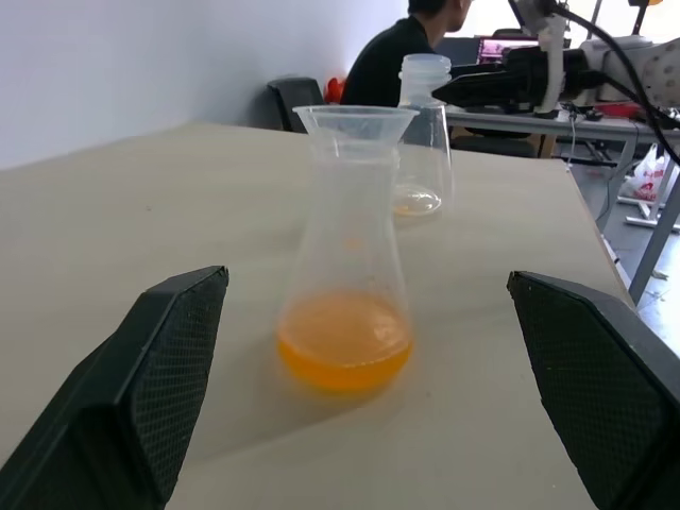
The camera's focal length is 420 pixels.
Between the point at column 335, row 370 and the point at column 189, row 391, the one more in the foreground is the point at column 189, row 391.
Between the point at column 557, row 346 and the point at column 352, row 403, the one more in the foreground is the point at column 557, row 346.
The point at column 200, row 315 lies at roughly 3.2 in from the camera.
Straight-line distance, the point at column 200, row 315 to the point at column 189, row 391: 0.6 in.
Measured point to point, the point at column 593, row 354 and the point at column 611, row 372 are 0.2 in apart.
